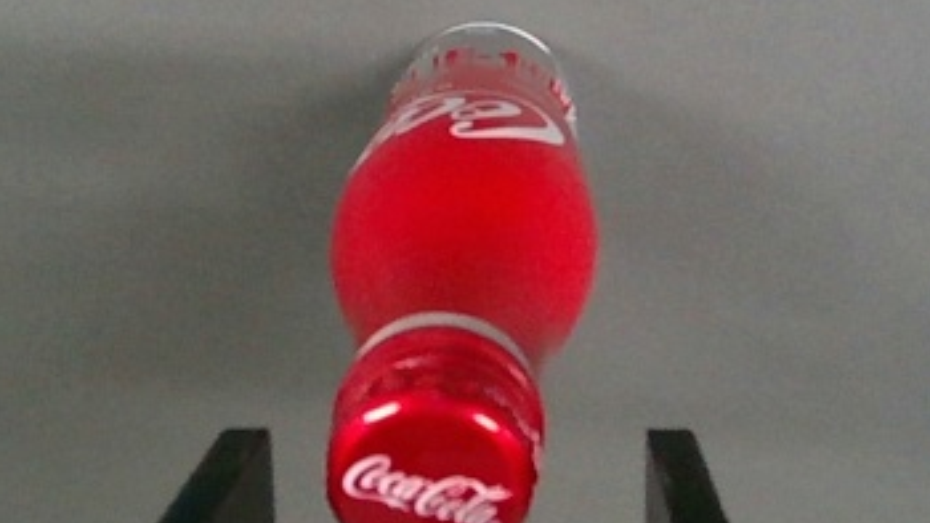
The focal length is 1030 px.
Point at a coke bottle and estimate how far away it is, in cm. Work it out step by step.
Pixel: (463, 229)
Edge pixels: (335, 283), (581, 308)
Size in pixels = sqrt((581 - 335)^2 + (308 - 283)^2) = 247 px
True size ≈ 4.2 cm
Depth = focal length * true size / size in pixels = 1030 * 4.2 / 247 = 17.5 cm
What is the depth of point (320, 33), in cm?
29.8
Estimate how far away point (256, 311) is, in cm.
32.1
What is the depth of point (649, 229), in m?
0.31
